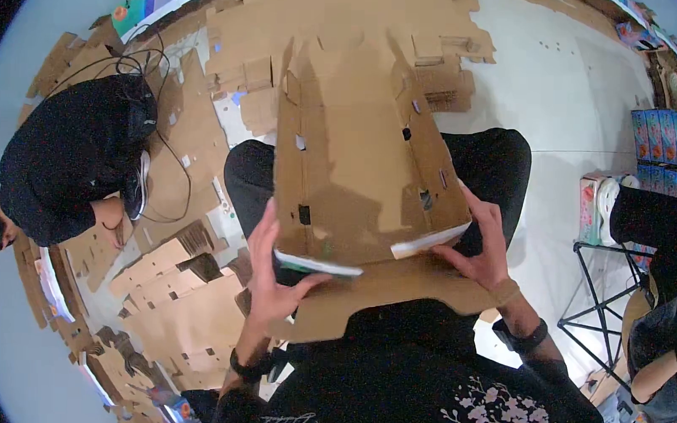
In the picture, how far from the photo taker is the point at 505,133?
0.46 m

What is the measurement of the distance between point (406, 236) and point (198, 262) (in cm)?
64.5

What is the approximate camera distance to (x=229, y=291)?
716 mm

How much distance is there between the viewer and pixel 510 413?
0.15m

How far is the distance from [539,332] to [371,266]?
31.8cm

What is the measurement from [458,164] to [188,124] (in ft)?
2.68

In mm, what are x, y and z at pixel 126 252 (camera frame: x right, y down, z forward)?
(-936, 162, 840)

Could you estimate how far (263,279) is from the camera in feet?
1.07

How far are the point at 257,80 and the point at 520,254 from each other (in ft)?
3.38

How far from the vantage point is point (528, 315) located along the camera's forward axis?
303 mm

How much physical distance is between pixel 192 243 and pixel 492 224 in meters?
0.79

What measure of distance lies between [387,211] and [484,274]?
9.09 inches

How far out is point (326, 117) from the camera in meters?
0.59

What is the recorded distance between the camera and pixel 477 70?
0.62 meters

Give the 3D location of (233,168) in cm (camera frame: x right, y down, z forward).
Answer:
(-22.7, -9.4, 52.3)

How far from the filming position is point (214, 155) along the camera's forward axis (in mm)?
755

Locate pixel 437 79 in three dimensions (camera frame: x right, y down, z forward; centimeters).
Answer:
(26.5, -36.5, 60.4)

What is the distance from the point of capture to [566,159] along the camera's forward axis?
24.39 inches
